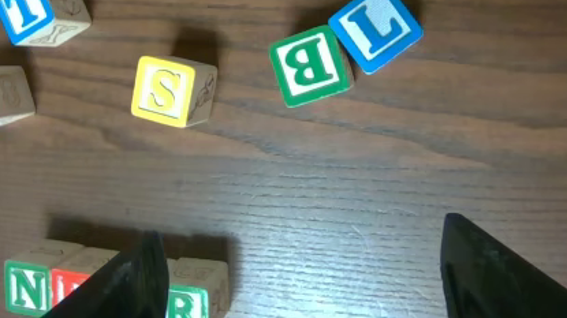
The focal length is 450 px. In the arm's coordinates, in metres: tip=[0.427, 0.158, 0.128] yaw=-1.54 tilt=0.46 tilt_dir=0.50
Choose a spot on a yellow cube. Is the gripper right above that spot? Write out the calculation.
Yellow cube: at (175, 82)
Going straight down, the gripper lands at: (349, 164)
Error right in the image: about -0.080 m
Error up in the image: about 0.041 m
Image right, in the arm's axes = (cos(yaw), sin(yaw)) = (cos(-1.54), sin(-1.54)) = (0.031, -1.000)
Image up, in the arm's axes = (-sin(yaw), cos(yaw)) = (1.000, 0.031)
Move = error right * image right + error up * image up = -0.080 * (0.031, -1.000) + 0.041 * (1.000, 0.031) = (0.039, 0.081) m
Goal = tip + move = (0.427, 0.158) + (0.039, 0.081) = (0.466, 0.239) m
Length of the move = sqrt(0.039^2 + 0.081^2) = 0.090 m
Lined up (within 0.02 m)? 0.090 >= 0.02, so no
